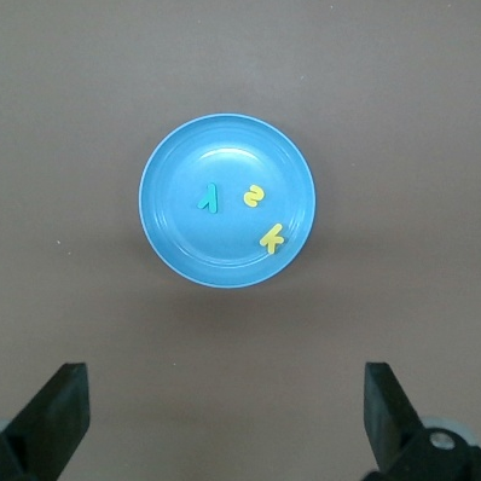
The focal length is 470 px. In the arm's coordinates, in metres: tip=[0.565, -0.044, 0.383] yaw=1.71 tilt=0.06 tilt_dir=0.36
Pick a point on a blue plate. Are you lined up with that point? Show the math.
Blue plate: pixel (227, 191)
Spot straight below the gripper: (244, 203)
Offset right in the picture ≈ -0.019 m
Offset up in the picture ≈ 0.014 m
Picture right, in the arm's axes = (cos(yaw), sin(yaw)) = (cos(1.71), sin(1.71)) = (-0.139, 0.990)
Picture up, in the arm's axes = (-sin(yaw), cos(yaw)) = (-0.990, -0.139)
Move = offset right × picture right + offset up × picture up = -0.019 × (-0.139, 0.990) + 0.014 × (-0.990, -0.139) = (-0.011, -0.021) m
New position = tip + move = (0.565, -0.044) + (-0.011, -0.021) = (0.554, -0.065) m
Length of the move = √((-0.011)² + (-0.021)²) = 0.024 m
Lined up (within 0.02 m)? 0.024 ≥ 0.02, so no
